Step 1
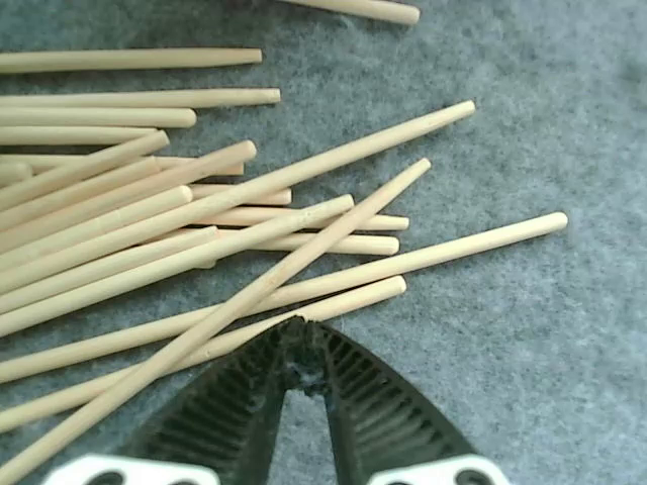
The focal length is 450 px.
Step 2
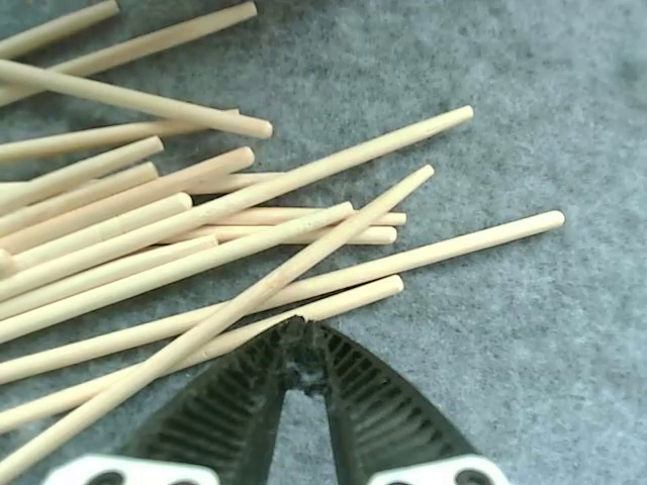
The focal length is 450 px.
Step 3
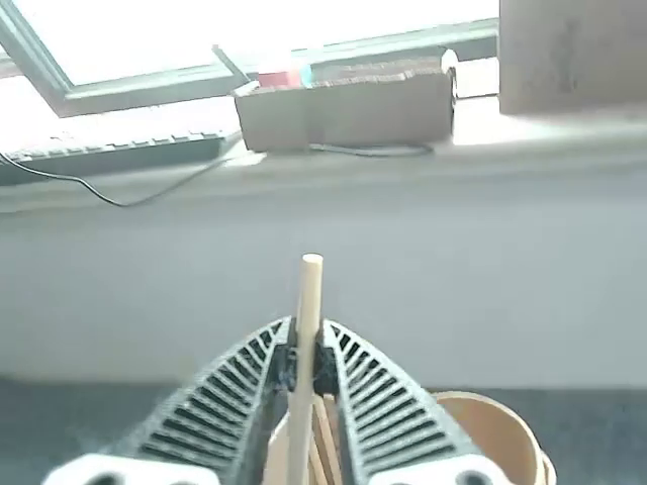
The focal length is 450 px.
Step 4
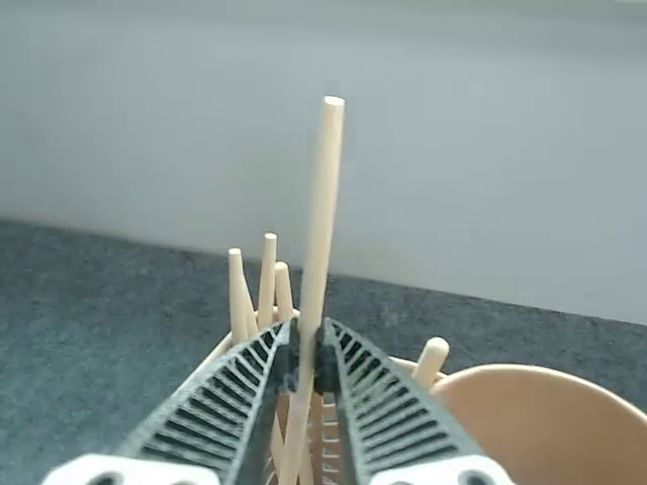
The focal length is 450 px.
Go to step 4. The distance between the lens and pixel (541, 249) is 0.352 m.
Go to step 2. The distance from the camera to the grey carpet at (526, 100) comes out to 0.158 m.
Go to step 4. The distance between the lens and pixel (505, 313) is 0.382 m.
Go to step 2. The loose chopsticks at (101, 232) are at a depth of 0.128 m.
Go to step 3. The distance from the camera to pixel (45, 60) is 0.782 m.
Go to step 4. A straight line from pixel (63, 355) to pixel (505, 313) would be 0.352 m long.
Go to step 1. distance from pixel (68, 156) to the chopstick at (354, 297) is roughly 0.093 m
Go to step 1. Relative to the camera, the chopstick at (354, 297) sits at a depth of 0.138 m.
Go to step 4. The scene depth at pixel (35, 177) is 0.439 m.
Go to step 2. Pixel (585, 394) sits 0.144 m from the camera.
